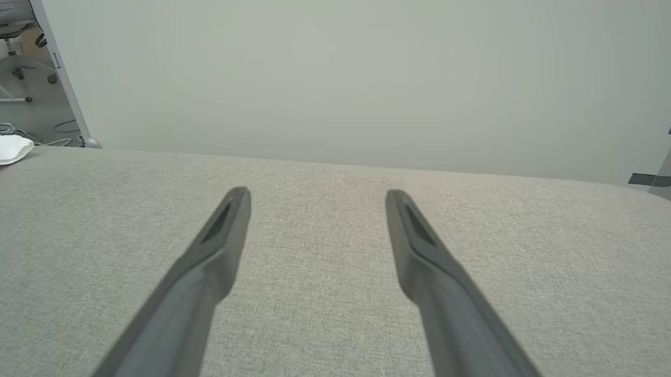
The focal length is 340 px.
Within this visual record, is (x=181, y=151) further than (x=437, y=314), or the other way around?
(x=181, y=151)

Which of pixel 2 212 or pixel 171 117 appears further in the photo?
pixel 171 117

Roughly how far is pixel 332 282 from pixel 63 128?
182.4 cm

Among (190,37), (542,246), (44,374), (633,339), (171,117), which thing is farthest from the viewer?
(171,117)

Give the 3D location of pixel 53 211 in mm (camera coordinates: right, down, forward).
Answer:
(-299, 25, 334)

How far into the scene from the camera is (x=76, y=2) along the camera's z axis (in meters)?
0.608

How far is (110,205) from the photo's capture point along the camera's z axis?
344mm

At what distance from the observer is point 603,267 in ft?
0.981

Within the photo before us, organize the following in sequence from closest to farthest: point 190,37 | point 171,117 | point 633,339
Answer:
point 633,339
point 190,37
point 171,117

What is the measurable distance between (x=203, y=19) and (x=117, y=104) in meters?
0.317

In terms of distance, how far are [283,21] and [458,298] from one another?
1.909ft

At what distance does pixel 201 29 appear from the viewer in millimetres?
589

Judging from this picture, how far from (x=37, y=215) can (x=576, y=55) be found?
28.37 inches

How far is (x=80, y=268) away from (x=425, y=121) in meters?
0.530

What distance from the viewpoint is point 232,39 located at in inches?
23.16

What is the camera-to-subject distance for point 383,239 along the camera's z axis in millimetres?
314

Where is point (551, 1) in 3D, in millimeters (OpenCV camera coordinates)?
(299, -260, 472)

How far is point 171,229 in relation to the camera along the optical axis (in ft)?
1.030

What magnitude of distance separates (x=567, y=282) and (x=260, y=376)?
0.241m

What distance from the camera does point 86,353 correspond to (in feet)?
0.692

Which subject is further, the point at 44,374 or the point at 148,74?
the point at 148,74

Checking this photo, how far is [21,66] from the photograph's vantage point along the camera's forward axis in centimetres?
207.9

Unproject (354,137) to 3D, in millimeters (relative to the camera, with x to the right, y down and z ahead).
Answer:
(36, -97, 645)
